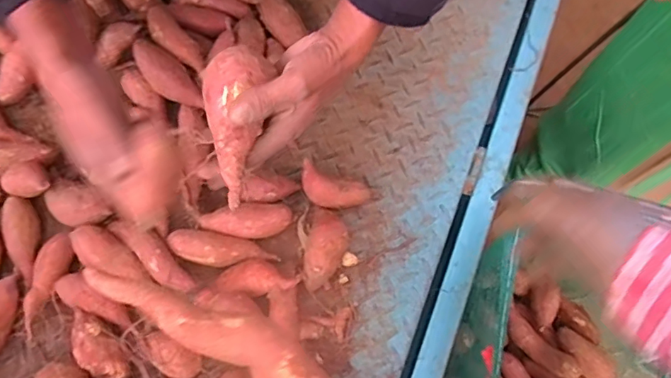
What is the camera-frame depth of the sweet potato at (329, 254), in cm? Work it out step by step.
Opposite edges: (331, 211), (312, 291)
Physical size across the view ≈ 10.5 cm
Apparent size = sqrt((331 - 312)^2 + (291 - 211)^2) = 82 px
Focal length ≈ 520 px
Distance from the camera = focal length * physical size / apparent size = 520 * 10.5 / 82 = 66.6 cm
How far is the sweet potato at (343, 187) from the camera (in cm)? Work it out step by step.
Opposite edges: (302, 165), (376, 198)
Physical size across the view ≈ 10.7 cm
Apparent size = sqrt((376 - 302)^2 + (198 - 165)^2) = 81 px
Distance from the camera = focal length * physical size / apparent size = 520 * 10.7 / 81 = 68.7 cm
